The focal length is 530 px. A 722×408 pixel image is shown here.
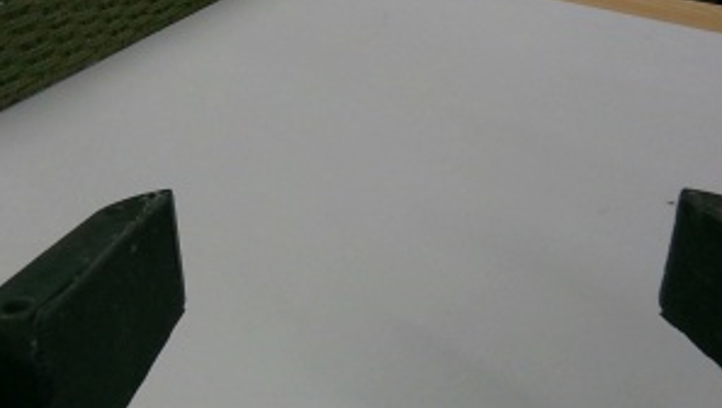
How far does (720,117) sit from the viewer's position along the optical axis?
311mm

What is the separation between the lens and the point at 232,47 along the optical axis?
1.425 feet

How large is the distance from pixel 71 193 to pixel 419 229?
211mm

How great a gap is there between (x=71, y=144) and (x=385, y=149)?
21.2 centimetres

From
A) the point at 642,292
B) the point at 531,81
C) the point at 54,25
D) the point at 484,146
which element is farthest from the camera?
the point at 54,25

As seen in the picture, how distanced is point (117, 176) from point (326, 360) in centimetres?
18.9

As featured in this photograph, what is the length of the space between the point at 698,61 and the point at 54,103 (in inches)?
18.38

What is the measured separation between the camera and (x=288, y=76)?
1.287 ft

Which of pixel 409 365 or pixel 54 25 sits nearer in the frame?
pixel 409 365

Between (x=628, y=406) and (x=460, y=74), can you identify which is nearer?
(x=628, y=406)

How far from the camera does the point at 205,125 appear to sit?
0.36 metres

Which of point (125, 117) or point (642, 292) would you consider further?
point (125, 117)

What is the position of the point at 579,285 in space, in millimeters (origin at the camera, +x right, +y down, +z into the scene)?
(99, 37, 238)

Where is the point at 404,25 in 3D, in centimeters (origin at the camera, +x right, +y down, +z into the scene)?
(3.6, -14.9, 43.1)

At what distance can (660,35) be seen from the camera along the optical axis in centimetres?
38.3

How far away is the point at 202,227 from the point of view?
28.9 cm

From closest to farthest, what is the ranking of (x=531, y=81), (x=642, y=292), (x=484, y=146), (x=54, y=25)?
(x=642, y=292) → (x=484, y=146) → (x=531, y=81) → (x=54, y=25)

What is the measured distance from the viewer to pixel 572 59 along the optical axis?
0.37 metres

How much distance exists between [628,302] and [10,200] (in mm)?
344

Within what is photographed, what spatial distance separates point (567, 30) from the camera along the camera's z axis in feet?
1.31

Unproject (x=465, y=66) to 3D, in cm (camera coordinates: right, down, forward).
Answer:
(7.6, -10.0, 37.8)

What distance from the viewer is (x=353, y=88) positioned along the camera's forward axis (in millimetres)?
371

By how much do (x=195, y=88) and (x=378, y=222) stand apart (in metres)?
0.20
